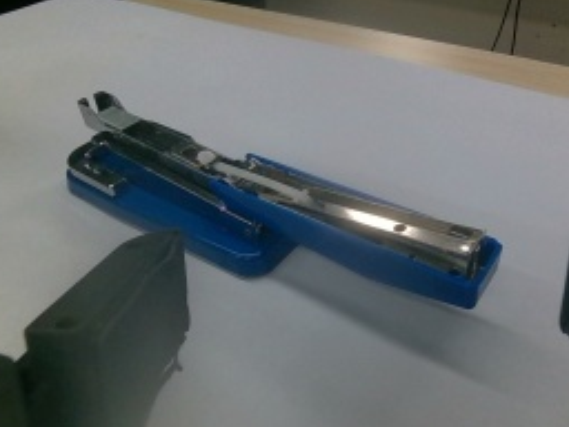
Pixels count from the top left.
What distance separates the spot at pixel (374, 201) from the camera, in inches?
about 6.8 in
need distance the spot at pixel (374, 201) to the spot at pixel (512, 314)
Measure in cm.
about 6.6 cm
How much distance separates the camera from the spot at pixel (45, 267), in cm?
about 21.7 cm
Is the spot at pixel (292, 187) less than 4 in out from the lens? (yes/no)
no
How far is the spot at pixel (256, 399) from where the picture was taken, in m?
about 0.158 m
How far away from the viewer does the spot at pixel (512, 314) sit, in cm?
about 17.0 cm
